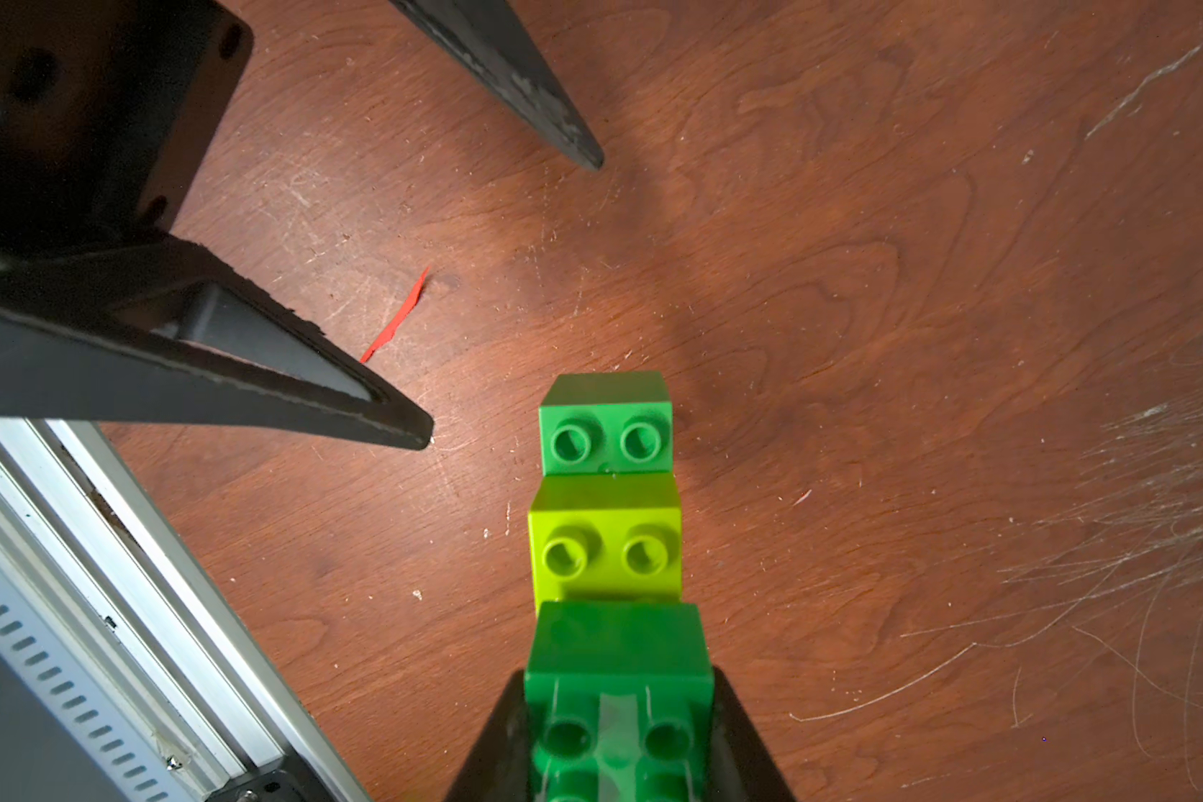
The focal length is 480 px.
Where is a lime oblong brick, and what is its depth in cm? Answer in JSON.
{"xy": [602, 522], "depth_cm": 9.8}
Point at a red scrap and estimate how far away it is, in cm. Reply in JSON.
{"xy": [415, 294], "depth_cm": 23.4}
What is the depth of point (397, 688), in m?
0.302
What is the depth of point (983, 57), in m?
0.208
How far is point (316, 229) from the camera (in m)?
0.227
